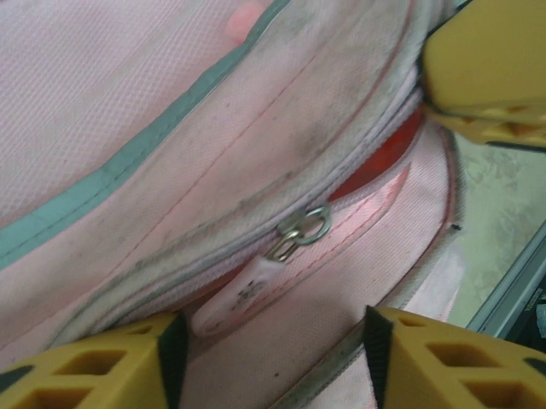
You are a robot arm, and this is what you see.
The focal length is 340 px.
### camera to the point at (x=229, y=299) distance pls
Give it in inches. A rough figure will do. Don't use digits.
three inches

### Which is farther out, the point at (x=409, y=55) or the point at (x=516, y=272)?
the point at (x=516, y=272)

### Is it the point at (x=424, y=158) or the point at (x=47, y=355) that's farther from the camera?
the point at (x=424, y=158)

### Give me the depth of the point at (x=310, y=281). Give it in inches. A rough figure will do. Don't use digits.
four inches

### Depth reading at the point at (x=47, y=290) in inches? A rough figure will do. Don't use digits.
four inches

